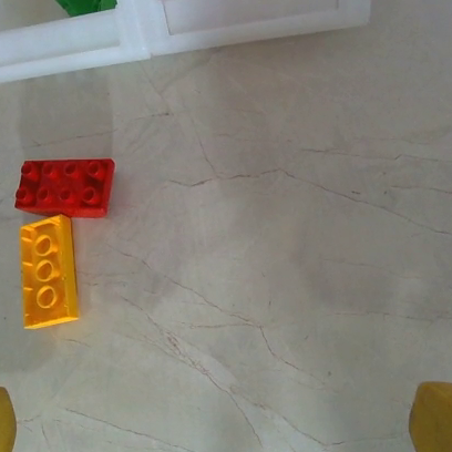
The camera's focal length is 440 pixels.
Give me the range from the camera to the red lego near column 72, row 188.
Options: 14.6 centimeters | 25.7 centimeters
25.7 centimeters
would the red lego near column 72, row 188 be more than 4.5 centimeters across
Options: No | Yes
No
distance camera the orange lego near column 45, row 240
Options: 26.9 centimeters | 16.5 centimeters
26.9 centimeters
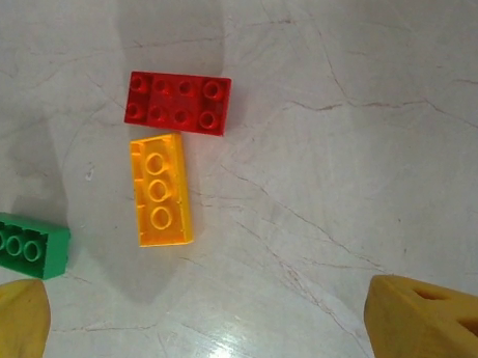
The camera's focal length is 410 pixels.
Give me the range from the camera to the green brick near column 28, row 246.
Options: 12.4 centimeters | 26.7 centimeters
26.7 centimeters
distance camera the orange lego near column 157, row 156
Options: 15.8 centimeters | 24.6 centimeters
24.6 centimeters
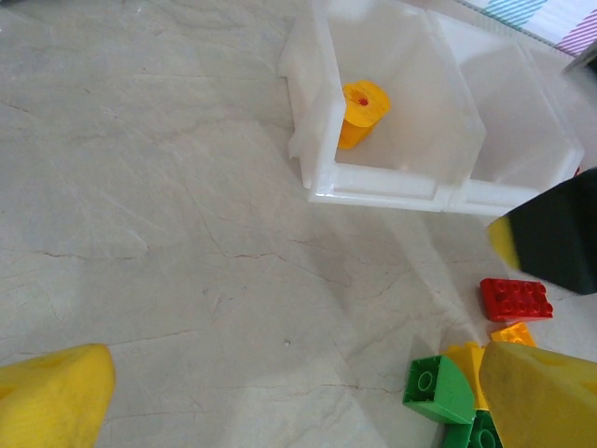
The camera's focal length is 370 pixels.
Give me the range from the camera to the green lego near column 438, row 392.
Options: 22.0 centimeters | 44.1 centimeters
22.0 centimeters
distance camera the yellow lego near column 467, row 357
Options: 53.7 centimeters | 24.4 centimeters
24.4 centimeters
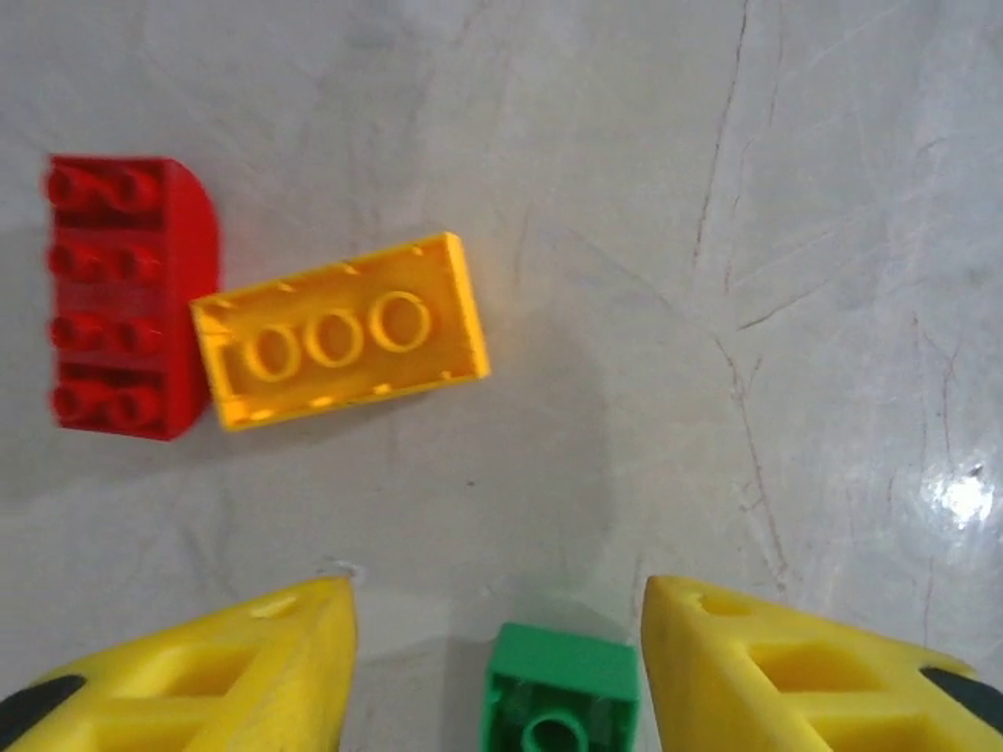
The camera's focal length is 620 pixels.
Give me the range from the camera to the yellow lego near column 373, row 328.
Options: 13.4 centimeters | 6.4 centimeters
13.4 centimeters
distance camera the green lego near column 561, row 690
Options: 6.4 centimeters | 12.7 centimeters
12.7 centimeters
